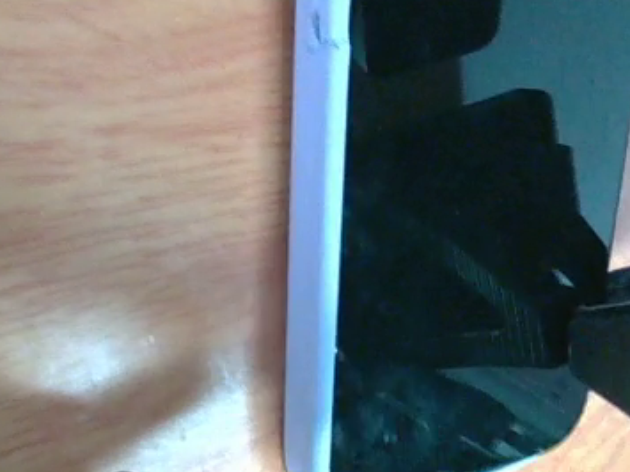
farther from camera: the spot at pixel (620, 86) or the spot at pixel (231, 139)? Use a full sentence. From the camera's viewpoint, the farther of the spot at pixel (620, 86) and the spot at pixel (231, 139) is the spot at pixel (620, 86).
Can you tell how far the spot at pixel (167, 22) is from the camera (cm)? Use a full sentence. The spot at pixel (167, 22) sits 9.7cm from the camera.
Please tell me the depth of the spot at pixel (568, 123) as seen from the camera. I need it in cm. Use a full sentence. From the viewpoint of this photo, the spot at pixel (568, 123) is 13.7cm away.
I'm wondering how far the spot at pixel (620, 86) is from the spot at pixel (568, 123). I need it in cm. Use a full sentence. Taking depth into account, the spot at pixel (568, 123) and the spot at pixel (620, 86) are 1.8cm apart.
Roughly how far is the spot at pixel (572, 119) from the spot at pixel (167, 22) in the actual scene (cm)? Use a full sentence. The vector from the spot at pixel (572, 119) to the spot at pixel (167, 22) has a length of 8.1cm.
